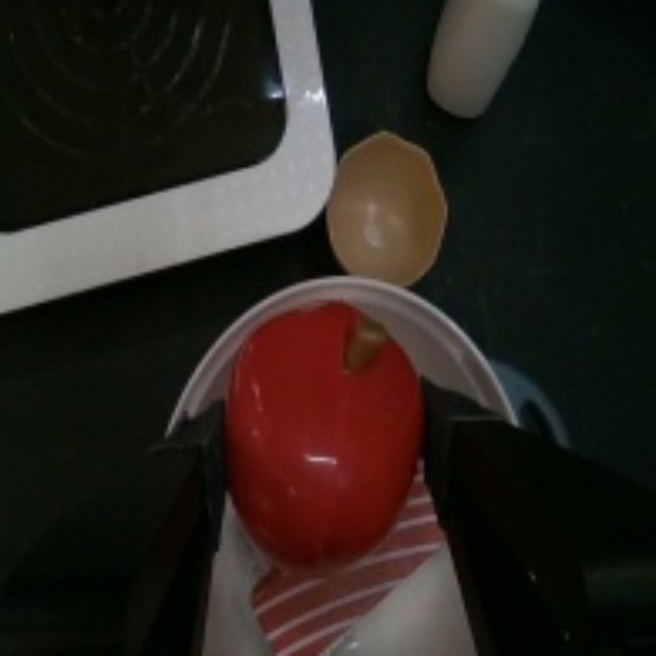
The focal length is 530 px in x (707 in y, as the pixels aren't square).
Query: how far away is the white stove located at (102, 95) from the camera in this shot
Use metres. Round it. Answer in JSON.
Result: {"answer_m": 0.18}
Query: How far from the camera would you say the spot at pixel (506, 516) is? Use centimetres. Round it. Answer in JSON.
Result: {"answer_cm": 10}
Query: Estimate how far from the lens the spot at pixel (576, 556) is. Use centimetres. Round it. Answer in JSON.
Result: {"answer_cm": 8}
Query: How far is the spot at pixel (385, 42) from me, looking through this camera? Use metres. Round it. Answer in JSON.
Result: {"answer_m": 0.23}
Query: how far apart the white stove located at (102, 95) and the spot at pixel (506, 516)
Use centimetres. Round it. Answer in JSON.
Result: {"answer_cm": 17}
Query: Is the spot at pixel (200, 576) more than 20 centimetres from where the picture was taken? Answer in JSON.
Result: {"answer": false}
